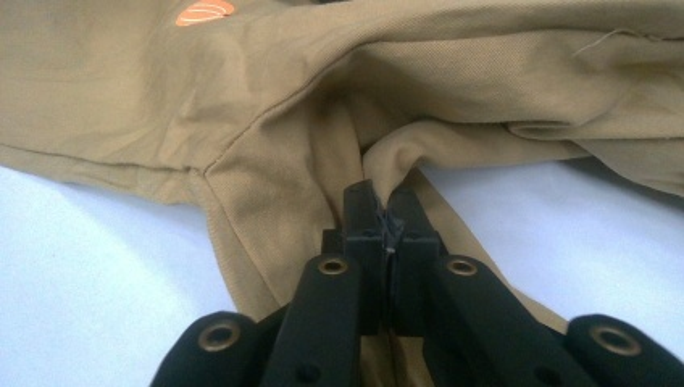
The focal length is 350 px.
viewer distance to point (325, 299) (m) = 0.063
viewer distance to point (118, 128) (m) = 0.141
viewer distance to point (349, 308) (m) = 0.061
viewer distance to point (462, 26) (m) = 0.087
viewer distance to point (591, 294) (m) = 0.120
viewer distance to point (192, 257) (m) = 0.117
